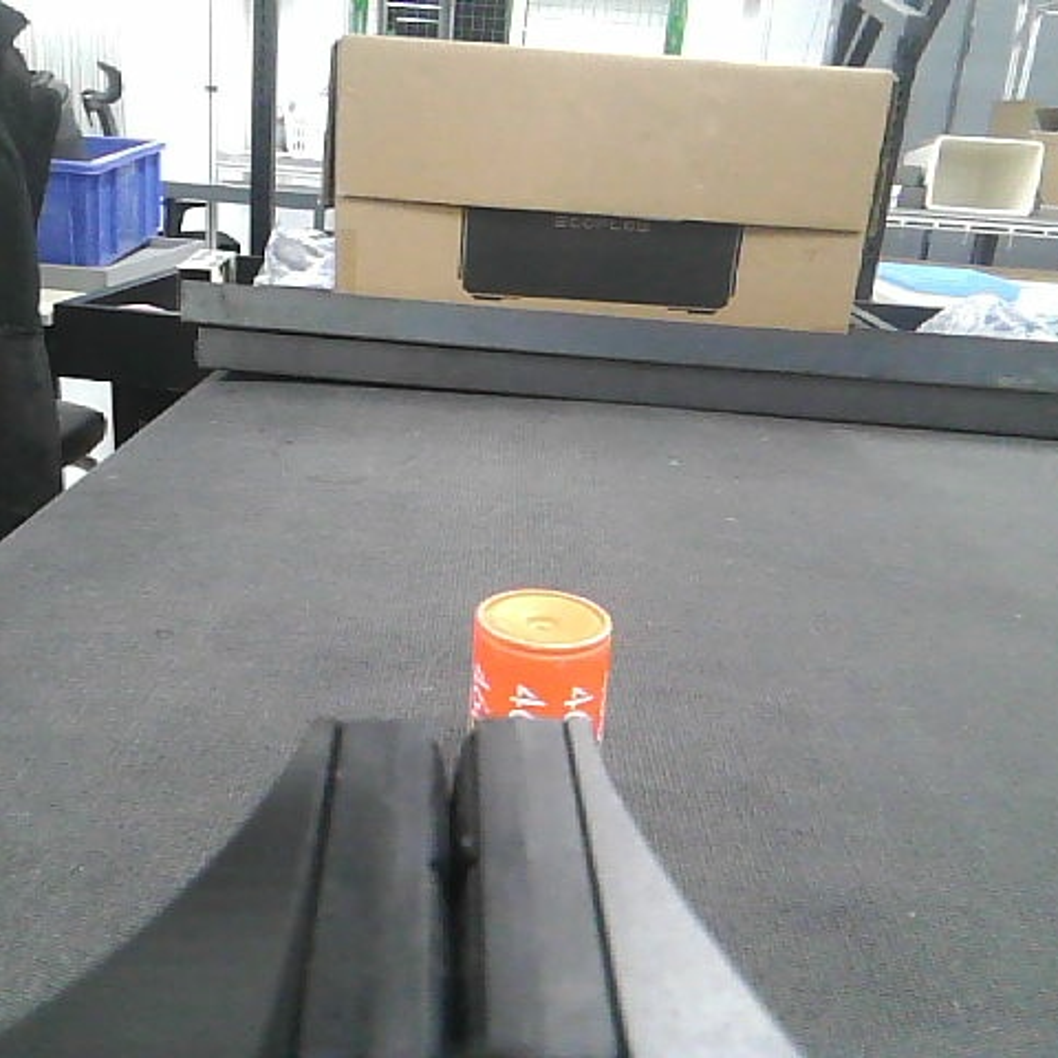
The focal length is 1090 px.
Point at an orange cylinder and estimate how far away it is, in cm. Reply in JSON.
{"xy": [541, 666], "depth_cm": 33.5}
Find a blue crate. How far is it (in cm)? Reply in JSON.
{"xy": [98, 201], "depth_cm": 151.0}
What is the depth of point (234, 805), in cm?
37.9
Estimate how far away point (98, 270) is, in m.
1.473
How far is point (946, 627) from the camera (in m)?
0.563
